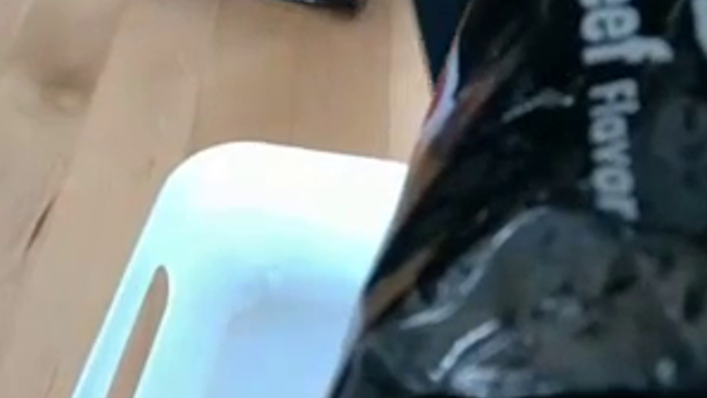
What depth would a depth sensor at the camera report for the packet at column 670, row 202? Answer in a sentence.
In camera coordinates, the packet at column 670, row 202 has a depth of 5.6 centimeters.
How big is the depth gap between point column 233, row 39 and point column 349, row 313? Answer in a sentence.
Seen from the camera, point column 233, row 39 lies further off than point column 349, row 313 by about 12.2 centimeters.
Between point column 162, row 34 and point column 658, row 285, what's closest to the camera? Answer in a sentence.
Between point column 658, row 285 and point column 162, row 34, the nearer to the camera turns out to be point column 658, row 285.
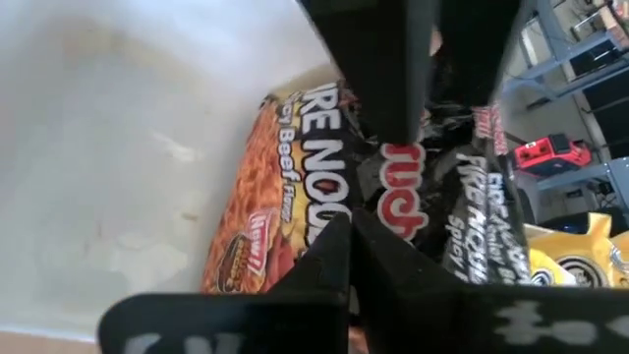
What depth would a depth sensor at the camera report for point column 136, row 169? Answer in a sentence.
In camera coordinates, point column 136, row 169 has a depth of 15.0 centimeters.
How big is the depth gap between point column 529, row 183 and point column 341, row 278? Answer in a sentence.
Seen from the camera, point column 529, row 183 lies further off than point column 341, row 278 by about 228.5 centimeters.
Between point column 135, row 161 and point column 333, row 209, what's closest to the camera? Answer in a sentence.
Between point column 333, row 209 and point column 135, row 161, the nearer to the camera turns out to be point column 333, row 209.
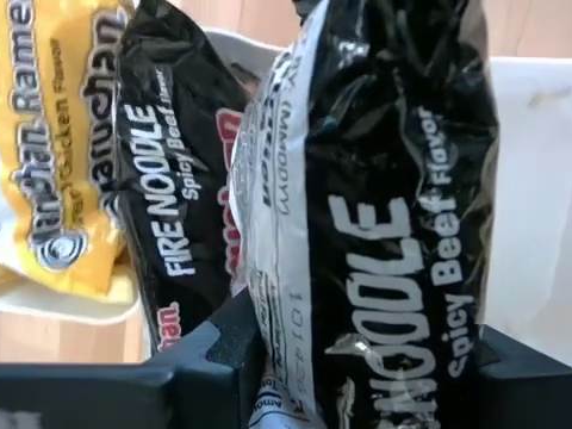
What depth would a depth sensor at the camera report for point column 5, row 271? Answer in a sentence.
In camera coordinates, point column 5, row 271 has a depth of 16.4 centimeters.
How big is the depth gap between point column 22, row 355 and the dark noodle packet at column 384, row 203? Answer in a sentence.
Seen from the camera, point column 22, row 355 lies further off than the dark noodle packet at column 384, row 203 by about 21.6 centimeters.
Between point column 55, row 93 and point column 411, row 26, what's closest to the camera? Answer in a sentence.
Between point column 411, row 26 and point column 55, row 93, the nearer to the camera turns out to be point column 411, row 26.
